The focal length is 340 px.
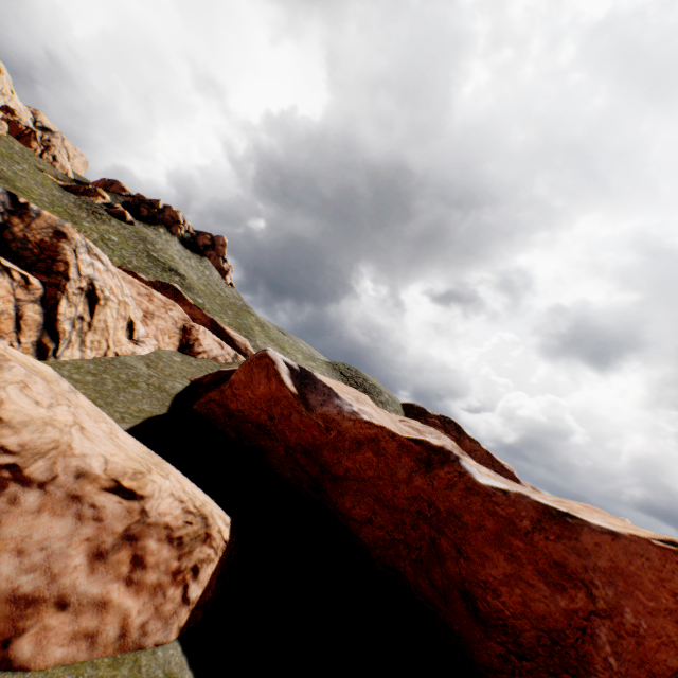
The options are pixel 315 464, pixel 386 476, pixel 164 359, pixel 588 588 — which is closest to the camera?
pixel 588 588

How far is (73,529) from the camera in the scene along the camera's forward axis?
797 centimetres

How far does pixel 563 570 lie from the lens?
11469 millimetres

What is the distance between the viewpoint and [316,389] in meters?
18.5

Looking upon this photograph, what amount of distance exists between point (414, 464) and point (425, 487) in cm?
101

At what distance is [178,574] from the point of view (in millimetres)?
9141

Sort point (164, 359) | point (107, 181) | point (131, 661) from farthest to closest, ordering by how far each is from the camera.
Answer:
point (107, 181) > point (164, 359) > point (131, 661)

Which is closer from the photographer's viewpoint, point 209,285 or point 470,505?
point 470,505

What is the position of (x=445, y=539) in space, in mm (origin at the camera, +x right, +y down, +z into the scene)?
(4394, 8286, 13992)

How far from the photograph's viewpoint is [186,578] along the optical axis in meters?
9.24

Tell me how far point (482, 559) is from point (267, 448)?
11433 mm

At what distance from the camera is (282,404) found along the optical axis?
17812mm

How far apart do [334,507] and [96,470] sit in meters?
11.2

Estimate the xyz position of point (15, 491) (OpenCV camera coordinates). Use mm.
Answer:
(-7186, 3376, 7527)

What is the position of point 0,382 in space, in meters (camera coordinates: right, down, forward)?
(-8.84, 1.15, 8.85)

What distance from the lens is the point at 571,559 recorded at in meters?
11.4

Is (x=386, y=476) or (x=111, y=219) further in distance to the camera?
(x=111, y=219)

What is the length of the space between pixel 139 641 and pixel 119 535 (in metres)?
2.38

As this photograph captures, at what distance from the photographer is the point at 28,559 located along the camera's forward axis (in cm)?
720

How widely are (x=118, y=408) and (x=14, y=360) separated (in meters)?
6.45

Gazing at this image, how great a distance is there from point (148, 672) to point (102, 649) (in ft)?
3.76

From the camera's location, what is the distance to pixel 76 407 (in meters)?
10.9

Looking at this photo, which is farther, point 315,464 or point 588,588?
point 315,464
